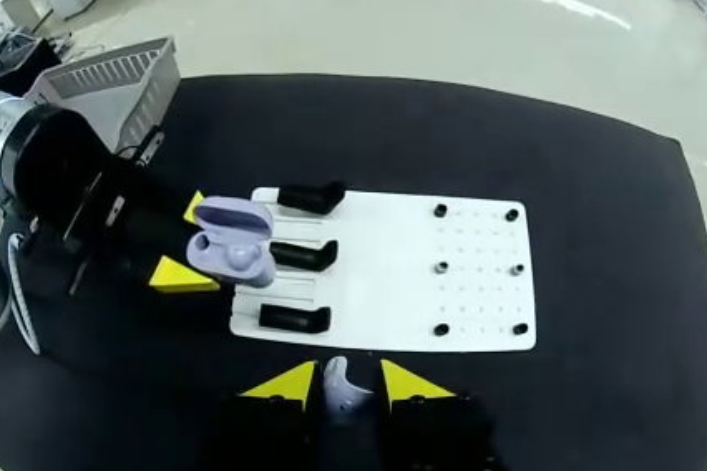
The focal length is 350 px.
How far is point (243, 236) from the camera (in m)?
0.182
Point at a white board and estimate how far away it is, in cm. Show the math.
Pixel: (385, 292)
Endpoints: (382, 348), (390, 194)
Size in the image = sqrt((390 - 382)^2 + (348 - 194)^2) = 154 px
True size: about 15.5 cm
Depth = focal length * true size / size in the image = 350 * 15.5 / 154 = 35.2 cm
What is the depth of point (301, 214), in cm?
35.5
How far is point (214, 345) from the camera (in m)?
0.311
